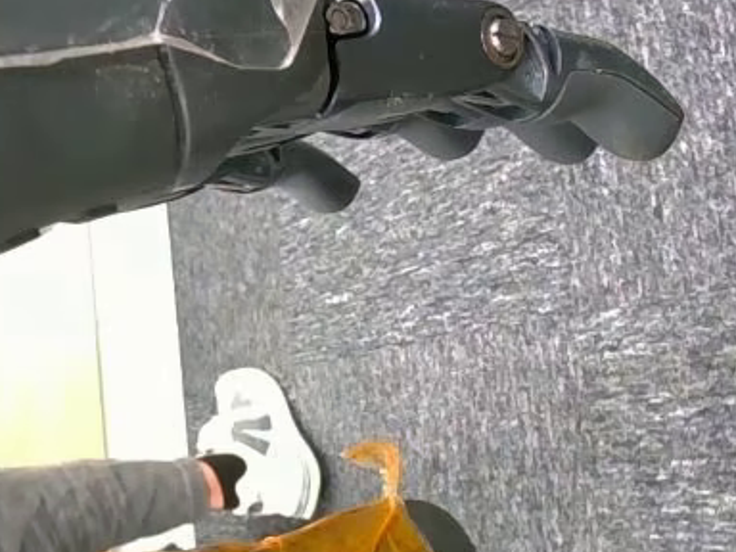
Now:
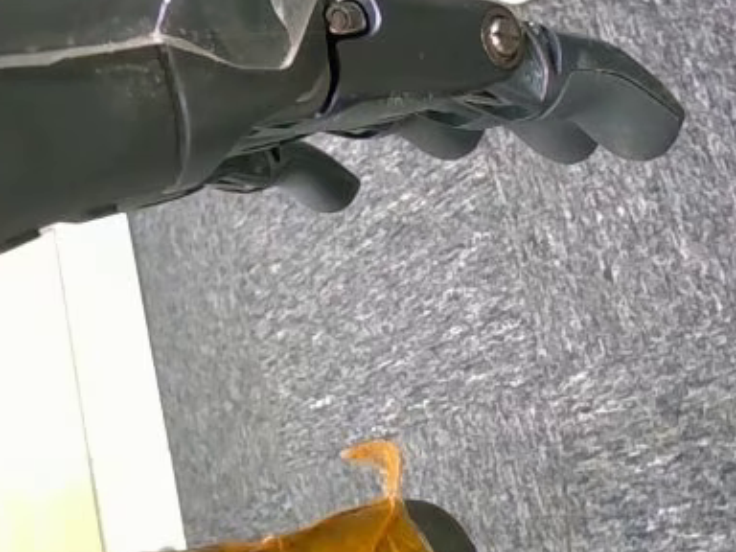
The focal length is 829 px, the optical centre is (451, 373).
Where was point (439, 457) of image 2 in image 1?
[453, 372]
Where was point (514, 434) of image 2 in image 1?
[534, 361]
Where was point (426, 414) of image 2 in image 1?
[445, 327]
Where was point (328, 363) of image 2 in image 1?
[350, 259]
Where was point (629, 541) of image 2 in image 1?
[637, 487]
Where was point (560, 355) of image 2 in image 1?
[594, 288]
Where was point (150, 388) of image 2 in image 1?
[163, 257]
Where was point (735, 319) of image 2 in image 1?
out of view
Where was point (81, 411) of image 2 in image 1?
[91, 272]
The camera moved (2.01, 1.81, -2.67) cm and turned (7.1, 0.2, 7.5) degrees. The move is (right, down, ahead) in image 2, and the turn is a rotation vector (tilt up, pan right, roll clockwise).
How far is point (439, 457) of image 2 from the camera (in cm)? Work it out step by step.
Match in image 1: (453, 372)
Lens distortion: small
Without the rotation = (453, 372) rotated by (-7.1, -0.2, -7.5) degrees = (457, 475)
Shift in x = 457 - 439 = 18 px
Pixels from centre = 457 - 451 = 6 px
Depth = (focal length * move right - pixels from centre * move ahead) / shift = (829 * 2.01 - 6 * (-2.67)) / 18 = (1666.29 - (-16.02)) / 18 = 1682.31 / 18 = 93.5 cm
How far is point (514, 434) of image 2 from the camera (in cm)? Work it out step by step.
Match in image 1: (534, 361)
Lens distortion: small
Without the rotation = (534, 361) rotated by (-7.1, -0.2, -7.5) degrees = (536, 453)
Shift in x = 536 - 514 = 22 px
Pixels from centre = 536 - 451 = 85 px
Depth = (focal length * move right - pixels from centre * move ahead) / shift = (829 * 2.01 - 85 * (-2.67)) / 22 = (1666.29 - (-226.95)) / 22 = 1893.24 / 22 = 86.1 cm
